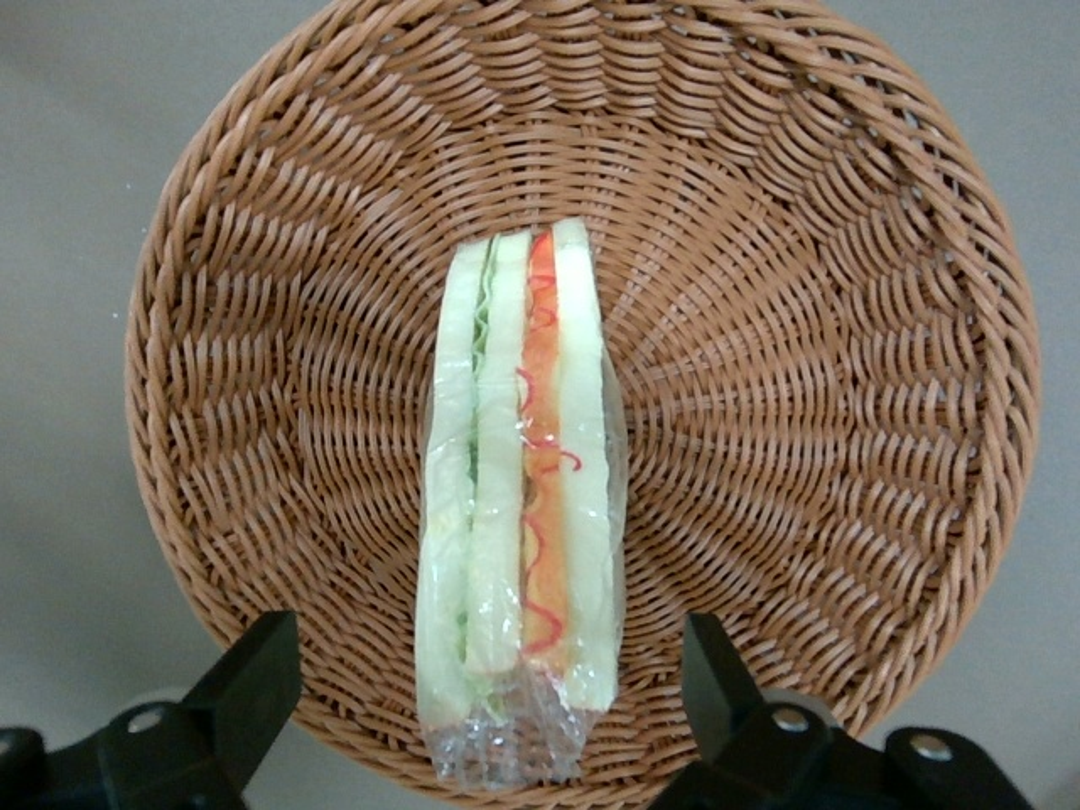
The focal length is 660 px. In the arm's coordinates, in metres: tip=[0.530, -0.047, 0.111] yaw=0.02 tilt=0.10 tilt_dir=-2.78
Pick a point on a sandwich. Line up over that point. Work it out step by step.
Sandwich: pixel (522, 507)
Spot straight below the gripper: (496, 623)
Gap right in the image ~ 0.006 m
Gap up in the image ~ 0.027 m
Image right, in the arm's axes = (cos(yaw), sin(yaw)) = (cos(0.02), sin(0.02)) = (1.000, 0.020)
Image up, in the arm's axes = (-sin(yaw), cos(yaw)) = (-0.020, 1.000)
Move = gap right * image right + gap up * image up = 0.006 * (1.000, 0.020) + 0.027 * (-0.020, 1.000) = (0.005, 0.027) m
Goal = tip + move = (0.530, -0.047) + (0.005, 0.027) = (0.535, -0.020) m
Length of the move = sqrt(0.005**2 + 0.027**2) = 0.027 m
Lined up to begin with (within 0.02 m)? 0.027 >= 0.02, so no
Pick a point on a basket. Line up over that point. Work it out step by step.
Basket: pixel (810, 370)
Spot straight below the gripper: (496, 623)
Gap right in the image ~ 0.102 m
Gap up in the image ~ 0.051 m
Image right, in the arm's axes = (cos(yaw), sin(yaw)) = (cos(0.02), sin(0.02)) = (1.000, 0.020)
Image up, in the arm's axes = (-sin(yaw), cos(yaw)) = (-0.020, 1.000)
Move = gap right * image right + gap up * image up = 0.102 * (1.000, 0.020) + 0.051 * (-0.020, 1.000) = (0.101, 0.053) m
Goal = tip + move = (0.530, -0.047) + (0.101, 0.053) = (0.631, 0.006) m
Length of the move = sqrt(0.101**2 + 0.053**2) = 0.114 m
Lined up to begin with (within 0.02 m)? 0.114 >= 0.02, so no
